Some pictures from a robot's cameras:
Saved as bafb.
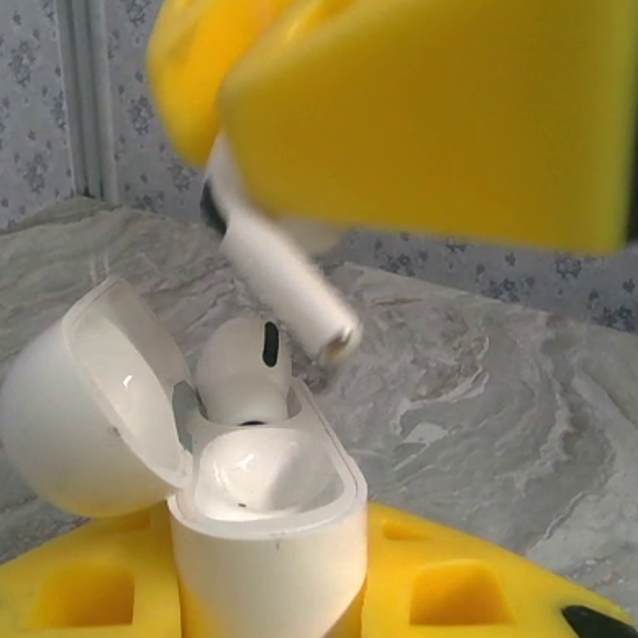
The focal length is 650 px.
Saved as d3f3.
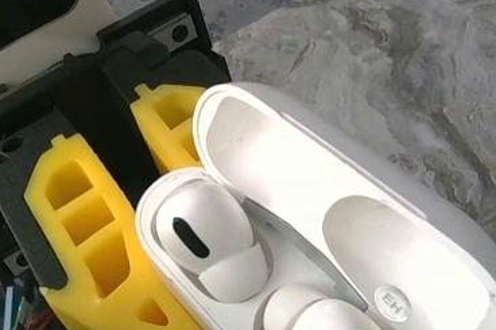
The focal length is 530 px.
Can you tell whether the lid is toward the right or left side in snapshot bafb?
left
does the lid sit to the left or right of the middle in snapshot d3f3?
right
